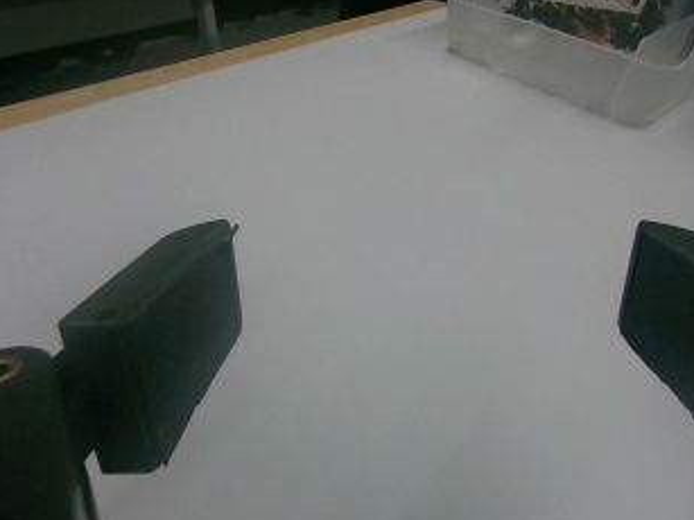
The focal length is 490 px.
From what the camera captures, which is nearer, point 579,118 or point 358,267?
point 358,267

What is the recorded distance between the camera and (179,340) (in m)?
0.080

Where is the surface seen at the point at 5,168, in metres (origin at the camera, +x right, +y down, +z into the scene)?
(-0.197, -0.053, 0.307)

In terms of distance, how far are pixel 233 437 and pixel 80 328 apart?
126 millimetres

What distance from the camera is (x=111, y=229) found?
0.878 ft

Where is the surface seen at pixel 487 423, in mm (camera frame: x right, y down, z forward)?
(54, 64, 185)

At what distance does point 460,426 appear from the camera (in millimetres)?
184

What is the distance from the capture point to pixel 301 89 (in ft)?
1.331

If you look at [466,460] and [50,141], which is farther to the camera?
[50,141]

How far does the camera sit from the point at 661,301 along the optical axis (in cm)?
8.5

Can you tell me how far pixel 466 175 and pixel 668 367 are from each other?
0.804ft

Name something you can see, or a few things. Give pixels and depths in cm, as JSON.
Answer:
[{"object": "tub", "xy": [600, 78], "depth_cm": 37.3}]

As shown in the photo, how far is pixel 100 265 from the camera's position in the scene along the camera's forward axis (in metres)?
0.247

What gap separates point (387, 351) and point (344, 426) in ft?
0.129

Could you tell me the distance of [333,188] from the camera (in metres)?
0.300

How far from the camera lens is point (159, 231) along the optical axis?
0.878 ft

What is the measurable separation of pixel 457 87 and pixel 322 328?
29.3cm

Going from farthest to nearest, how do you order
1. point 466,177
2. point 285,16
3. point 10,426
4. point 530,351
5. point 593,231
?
point 285,16, point 466,177, point 593,231, point 530,351, point 10,426
